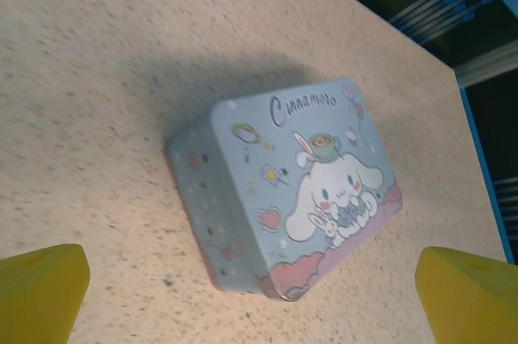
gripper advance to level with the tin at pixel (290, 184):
118 millimetres
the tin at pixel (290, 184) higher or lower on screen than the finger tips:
higher
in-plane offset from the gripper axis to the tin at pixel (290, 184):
25 millimetres right, then 54 millimetres down
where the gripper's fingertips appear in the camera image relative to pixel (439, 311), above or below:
above
